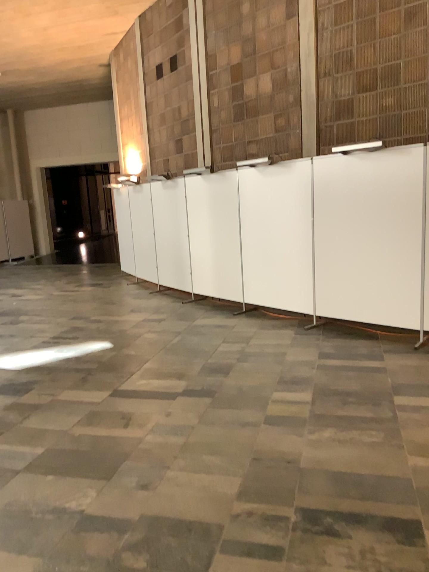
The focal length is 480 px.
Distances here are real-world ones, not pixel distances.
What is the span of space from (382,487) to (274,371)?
5.92 ft

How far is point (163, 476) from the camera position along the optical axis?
9.01ft

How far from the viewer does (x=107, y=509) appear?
97.3 inches

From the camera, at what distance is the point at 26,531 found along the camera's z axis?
2.34 m

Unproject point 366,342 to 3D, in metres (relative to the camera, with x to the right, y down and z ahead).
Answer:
(1.58, 0.64, 4.90)

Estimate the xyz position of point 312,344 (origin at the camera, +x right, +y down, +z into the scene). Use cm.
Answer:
(103, 67, 493)

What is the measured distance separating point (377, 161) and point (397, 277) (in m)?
1.21

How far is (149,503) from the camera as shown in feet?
8.22

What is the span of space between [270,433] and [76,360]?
2487 mm

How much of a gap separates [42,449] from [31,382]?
4.38 ft

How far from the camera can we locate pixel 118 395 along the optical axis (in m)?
3.94

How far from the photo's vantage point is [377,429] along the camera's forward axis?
10.3 ft

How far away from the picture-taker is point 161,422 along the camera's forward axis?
11.2 feet

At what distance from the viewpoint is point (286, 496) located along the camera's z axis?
2484mm

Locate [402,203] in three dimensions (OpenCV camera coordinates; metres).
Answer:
(1.88, -0.76, 4.73)

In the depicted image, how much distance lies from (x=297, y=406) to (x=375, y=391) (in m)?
0.68

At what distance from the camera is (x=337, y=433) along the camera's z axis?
10.2 feet

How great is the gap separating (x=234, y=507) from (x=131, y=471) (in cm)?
72
